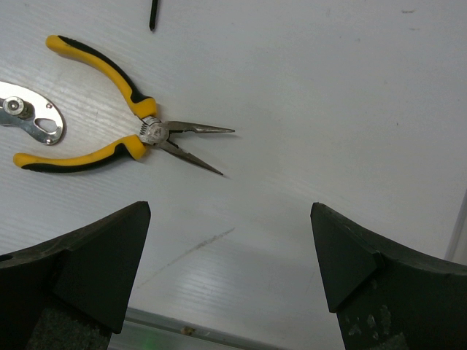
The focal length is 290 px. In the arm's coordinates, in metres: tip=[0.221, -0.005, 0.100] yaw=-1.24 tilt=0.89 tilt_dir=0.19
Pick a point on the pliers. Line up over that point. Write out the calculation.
Pliers: at (156, 131)
Going straight down, the gripper lands at: (215, 196)
Gap right in the image ≈ -0.046 m
Gap up in the image ≈ 0.051 m
Image right, in the arm's axes = (cos(yaw), sin(yaw)) = (cos(-1.24), sin(-1.24)) = (0.325, -0.946)
Image up, in the arm's axes = (-sin(yaw), cos(yaw)) = (0.946, 0.325)
Move = gap right · image right + gap up · image up = -0.046 · (0.325, -0.946) + 0.051 · (0.946, 0.325) = (0.033, 0.060) m
Target = tip + move = (0.221, -0.005) + (0.033, 0.060) = (0.254, 0.055) m
Distance to move = √(0.033² + 0.060²) = 0.068 m
Lined up before moving (within 0.02 m)? 0.068 ≥ 0.02, so no
